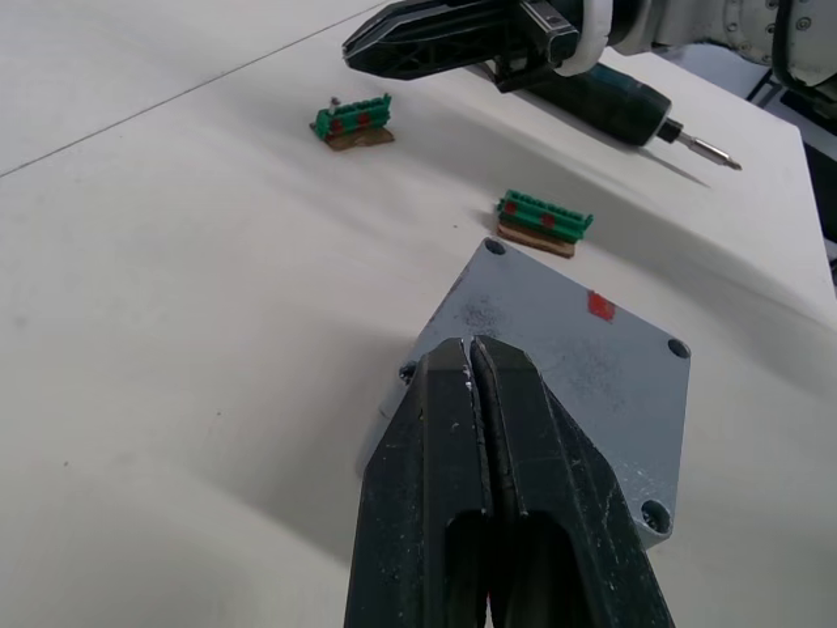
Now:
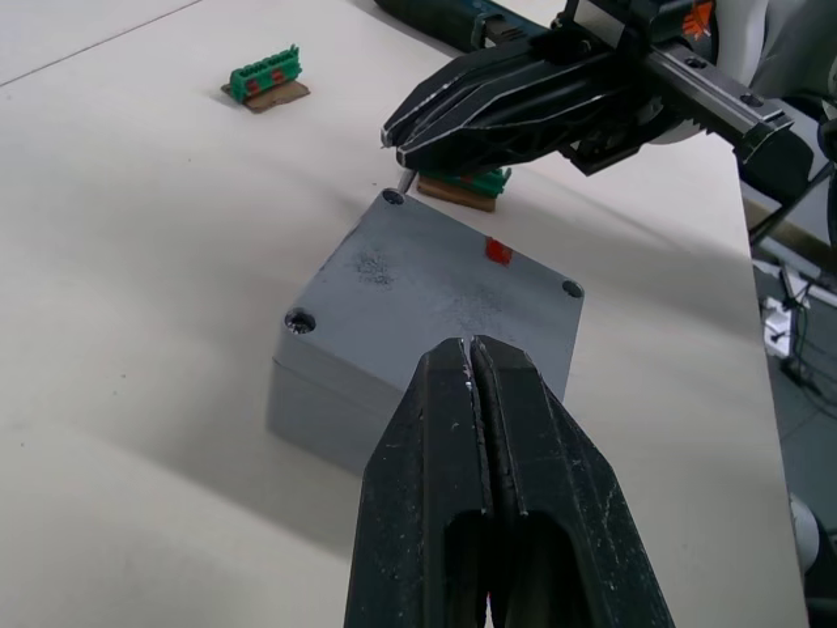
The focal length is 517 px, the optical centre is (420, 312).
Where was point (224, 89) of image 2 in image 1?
[310, 126]
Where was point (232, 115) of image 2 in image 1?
[316, 154]
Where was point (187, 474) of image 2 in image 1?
[280, 521]
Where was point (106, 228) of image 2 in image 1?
[204, 264]
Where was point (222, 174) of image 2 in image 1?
[311, 213]
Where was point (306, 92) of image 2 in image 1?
[391, 138]
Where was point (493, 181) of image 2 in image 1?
[574, 226]
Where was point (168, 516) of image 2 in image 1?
[262, 564]
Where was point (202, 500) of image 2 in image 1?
[295, 549]
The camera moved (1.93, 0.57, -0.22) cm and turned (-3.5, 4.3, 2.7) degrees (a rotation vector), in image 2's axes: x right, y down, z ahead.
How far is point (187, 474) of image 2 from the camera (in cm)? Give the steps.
Match in image 1: (280, 521)
Lens distortion: small
Without the rotation = (280, 521) rotated by (3.5, -4.3, -2.7) degrees = (251, 497)
Parallax in x = 251 - 187 = 64 px
Pixels from centre = 251 - 420 = -169 px
Depth = (focal length * move right - pixels from centre * move ahead) / parallax = (517 * 1.93 - (-169) * (-0.22)) / 64 = (997.81 - 37.18) / 64 = 960.63 / 64 = 15.0 cm
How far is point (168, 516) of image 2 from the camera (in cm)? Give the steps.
Match in image 1: (262, 564)
Lens distortion: small
Without the rotation = (262, 564) rotated by (3.5, -4.3, -2.7) degrees = (235, 540)
Parallax in x = 235 - 168 = 67 px
Pixels from centre = 235 - 420 = -185 px
Depth = (focal length * move right - pixels from centre * move ahead) / parallax = (517 * 1.93 - (-185) * (-0.22)) / 67 = (997.81 - 40.7) / 67 = 957.11 / 67 = 14.3 cm
